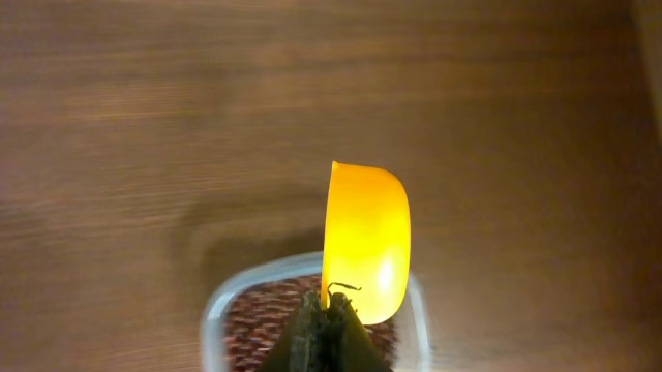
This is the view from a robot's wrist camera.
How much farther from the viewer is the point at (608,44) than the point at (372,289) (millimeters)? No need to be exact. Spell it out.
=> Three hundred four millimetres.
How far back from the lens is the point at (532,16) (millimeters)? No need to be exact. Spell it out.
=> Three hundred ninety-nine millimetres.
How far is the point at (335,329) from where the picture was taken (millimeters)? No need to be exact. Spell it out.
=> Seventy-three millimetres.
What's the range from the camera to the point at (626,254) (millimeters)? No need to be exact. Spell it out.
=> Three hundred eighty-two millimetres.
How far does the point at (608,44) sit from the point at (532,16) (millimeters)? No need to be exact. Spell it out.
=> One hundred ten millimetres.
